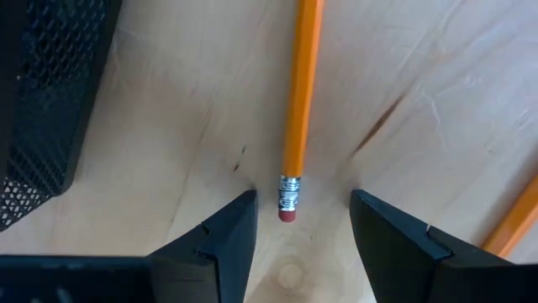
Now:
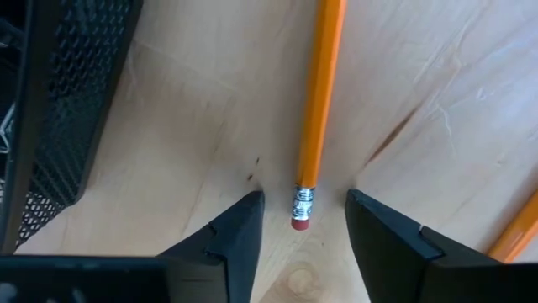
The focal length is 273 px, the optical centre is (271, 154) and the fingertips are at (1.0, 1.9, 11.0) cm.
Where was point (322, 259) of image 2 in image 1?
[311, 253]
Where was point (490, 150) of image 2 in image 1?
[480, 138]
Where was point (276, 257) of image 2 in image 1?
[265, 251]
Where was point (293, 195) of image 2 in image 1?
[279, 186]
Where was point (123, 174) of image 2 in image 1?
[110, 165]
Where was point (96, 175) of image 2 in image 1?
[83, 165]
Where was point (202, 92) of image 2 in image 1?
[187, 79]
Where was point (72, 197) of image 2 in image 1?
[58, 186]
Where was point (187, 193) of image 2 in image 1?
[173, 184]
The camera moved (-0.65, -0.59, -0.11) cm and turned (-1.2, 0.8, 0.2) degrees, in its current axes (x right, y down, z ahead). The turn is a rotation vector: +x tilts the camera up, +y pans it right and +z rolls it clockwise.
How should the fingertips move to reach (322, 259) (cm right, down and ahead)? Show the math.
Match in image 1: (311, 253)
Lens distortion: small
Corrected for the turn = (311, 253) rotated by (1.2, -0.8, -0.2) degrees = (307, 246)
Disparity in x = 307 - 322 = -15 px
Pixels from centre = 307 - 271 = 36 px
Depth = (focal length × move right - pixels from centre × move ahead) / disparity = (273 × (-0.65) - 36 × (-0.11)) / (-15) = (-177.45 - (-3.96)) / (-15) = -173.49 / (-15) = 11.6 cm
Right of the camera = (x - centre x) × depth / focal length = (322 - 271) × 11.6 / 273 = 2.2 cm
Down from the camera = (y - centre y) × depth / focal length = (259 - 154) × 11.6 / 273 = 4.5 cm
Offset = (right, down, depth) - fingertips = (2.2, 4.5, 11.6) - (1.0, 1.9, 11.0) = (1.2, 2.6, 0.6) cm
Is that point where the fingertips would close? no
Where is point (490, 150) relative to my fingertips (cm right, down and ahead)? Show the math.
Match in image 1: (480, 138)
Lens distortion: small
Corrected for the turn = (480, 138) rotated by (1.2, -0.8, -0.2) degrees = (474, 132)
Disparity in y = 132 - 150 = -18 px
Pixels from centre = 132 - 154 = -22 px
Depth = (focal length × move down - pixels from centre × move ahead) / disparity = (273 × (-0.59) - (-22) × (-0.11)) / (-18) = (-161.07 - 2.42) / (-18) = -163.49 / (-18) = 9.1 cm
Right of the camera = (x - centre x) × depth / focal length = (490 - 271) × 9.1 / 273 = 7.3 cm
Down from the camera = (y - centre y) × depth / focal length = (150 - 154) × 9.1 / 273 = -0.1 cm
Offset = (right, down, depth) - fingertips = (7.3, -0.1, 9.1) - (1.0, 1.9, 11.0) = (6.3, -2.0, -1.9) cm
Is that point where the fingertips would close? no
